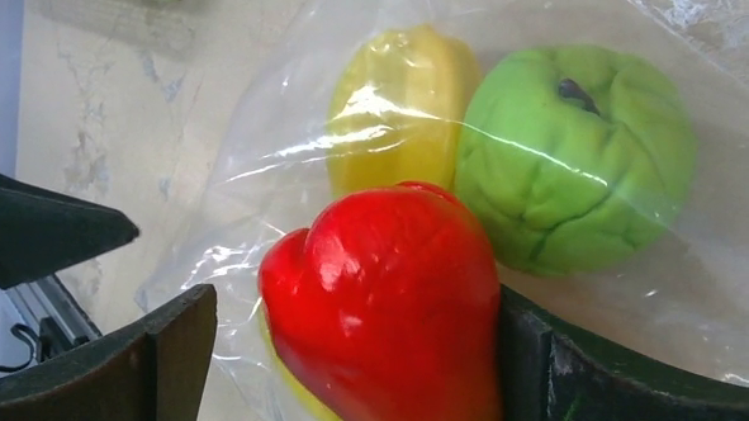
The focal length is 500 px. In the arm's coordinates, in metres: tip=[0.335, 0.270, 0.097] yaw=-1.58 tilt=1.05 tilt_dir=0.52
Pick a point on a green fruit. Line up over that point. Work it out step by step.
Green fruit: pixel (576, 157)
Spot straight below the gripper: (348, 292)
Gap right in the picture ~ 0.060 m
Gap up in the picture ~ 0.037 m
Picture right, in the arm's axes = (cos(yaw), sin(yaw)) = (cos(-1.58), sin(-1.58)) = (-0.009, -1.000)
Picture up, in the arm's axes = (-sin(yaw), cos(yaw)) = (1.000, -0.009)
Move = gap right * picture right + gap up * picture up = 0.060 * (-0.009, -1.000) + 0.037 * (1.000, -0.009) = (0.036, -0.060) m
Goal = tip + move = (0.335, 0.270) + (0.036, -0.060) = (0.371, 0.210) m
Distance to move = sqrt(0.036**2 + (-0.060)**2) = 0.070 m
Already lined up (within 0.02 m)? 0.070 >= 0.02, so no
